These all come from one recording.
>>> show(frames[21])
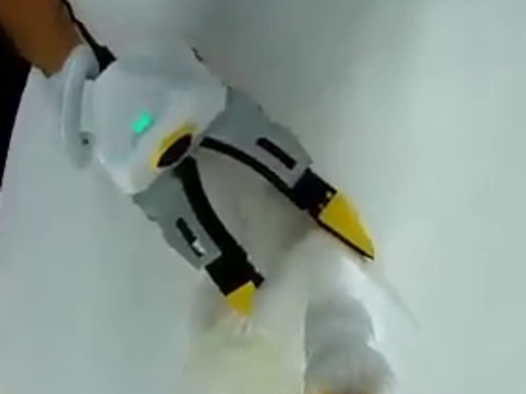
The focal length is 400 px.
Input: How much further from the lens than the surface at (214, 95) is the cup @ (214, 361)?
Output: 116 millimetres more distance.
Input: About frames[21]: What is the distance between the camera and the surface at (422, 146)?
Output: Roughly 272 millimetres from the viewpoint.
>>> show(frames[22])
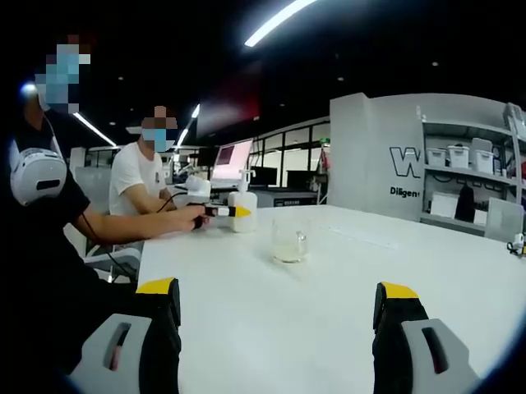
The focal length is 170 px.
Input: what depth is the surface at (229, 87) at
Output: The depth is 754 millimetres.
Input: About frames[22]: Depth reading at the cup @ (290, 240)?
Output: The depth is 323 millimetres.
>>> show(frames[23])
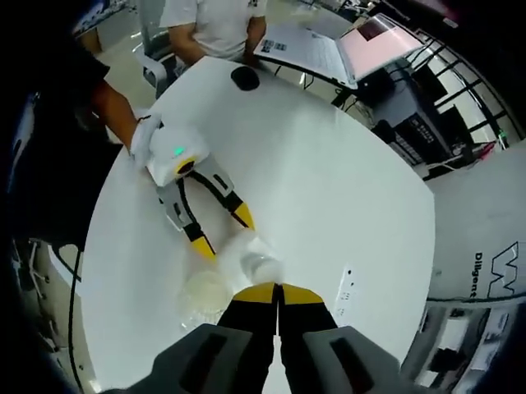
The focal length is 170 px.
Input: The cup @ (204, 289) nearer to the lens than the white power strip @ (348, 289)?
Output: Yes
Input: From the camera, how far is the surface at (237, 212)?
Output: Approximately 229 millimetres.
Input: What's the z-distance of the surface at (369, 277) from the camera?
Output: 361 millimetres or so.
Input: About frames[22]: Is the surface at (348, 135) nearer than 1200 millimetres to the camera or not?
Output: No
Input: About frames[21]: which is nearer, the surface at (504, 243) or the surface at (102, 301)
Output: The surface at (504, 243), I think.
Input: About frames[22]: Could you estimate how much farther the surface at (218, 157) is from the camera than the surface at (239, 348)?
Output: Roughly 891 millimetres farther from the camera.
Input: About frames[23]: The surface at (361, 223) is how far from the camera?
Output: I'd say 380 millimetres.
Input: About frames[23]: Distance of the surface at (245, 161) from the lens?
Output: Depth: 319 millimetres.
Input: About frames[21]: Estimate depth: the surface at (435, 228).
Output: Around 272 millimetres.
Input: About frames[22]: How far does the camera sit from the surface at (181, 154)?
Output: Approximately 4370 millimetres.
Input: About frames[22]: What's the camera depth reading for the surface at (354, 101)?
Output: I'd estimate 2390 millimetres.
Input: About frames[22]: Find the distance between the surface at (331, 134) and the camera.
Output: Approximately 2785 millimetres.
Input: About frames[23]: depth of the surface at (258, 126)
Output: The surface at (258, 126) sits about 344 millimetres away.
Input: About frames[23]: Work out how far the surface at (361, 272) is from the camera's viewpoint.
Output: It's about 358 millimetres away.
